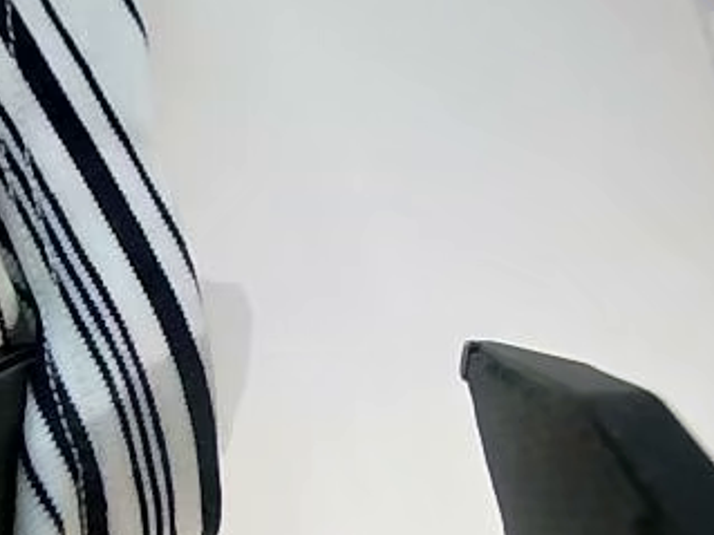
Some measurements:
Prompt: Can you tell how far the hem near <115, 413> is from the camera? Report lengths in cm. Number only.
Response: 9.0

Prompt: What's the extra depth of the spot at pixel <256, 301> beyond the spot at pixel <133, 486>? Report lengths in cm. Number only.
Response: 3.8

Prompt: Need depth of the spot at pixel <27, 25> from the camera. Report lengths in cm. Number only.
Response: 9.6

Prompt: Farther one, the spot at pixel <126, 101> or the spot at pixel <260, 222>?
Response: spot at pixel <260, 222>

Prompt: Between the spot at pixel <166, 368> and the hem near <115, 413>, what's the distance? Report lengths in cm. Number only.
Response: 1.0

Prompt: please estimate depth for the spot at pixel <686, 451>
Report lengths in cm. Number only.
Response: 6.8

Prompt: Tell me how far into the scene the spot at pixel <166, 368> sits, measured from the camera. Report lengths in cm. Number only.
Response: 9.6

